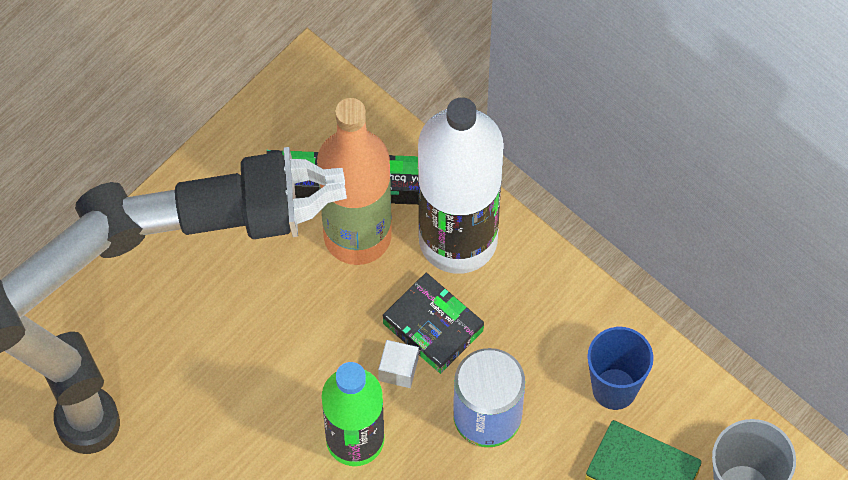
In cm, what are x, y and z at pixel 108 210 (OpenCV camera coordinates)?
(-31.2, -2.9, 261.5)

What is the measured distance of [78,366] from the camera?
104.99 inches

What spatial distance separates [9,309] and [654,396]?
0.748m

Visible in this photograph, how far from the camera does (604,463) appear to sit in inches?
109.88

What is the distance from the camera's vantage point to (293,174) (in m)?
2.645

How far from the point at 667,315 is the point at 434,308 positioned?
3.233 feet

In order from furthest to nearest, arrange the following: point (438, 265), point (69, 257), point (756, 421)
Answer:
point (438, 265), point (756, 421), point (69, 257)

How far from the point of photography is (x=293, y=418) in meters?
2.851

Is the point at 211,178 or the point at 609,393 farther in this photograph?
the point at 609,393

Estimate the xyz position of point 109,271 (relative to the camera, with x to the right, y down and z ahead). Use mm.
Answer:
(-348, 35, 2921)

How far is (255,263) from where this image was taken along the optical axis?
2.925 metres

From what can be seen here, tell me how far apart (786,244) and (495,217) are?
69.0 centimetres

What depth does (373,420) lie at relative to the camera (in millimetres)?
2725

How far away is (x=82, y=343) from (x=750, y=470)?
72.2cm

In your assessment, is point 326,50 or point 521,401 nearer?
point 521,401

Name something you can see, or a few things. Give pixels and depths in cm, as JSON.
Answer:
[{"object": "bottle", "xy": [353, 415], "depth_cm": 270.2}]

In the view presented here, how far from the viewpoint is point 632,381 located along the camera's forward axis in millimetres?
2864

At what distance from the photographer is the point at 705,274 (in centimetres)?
367.3
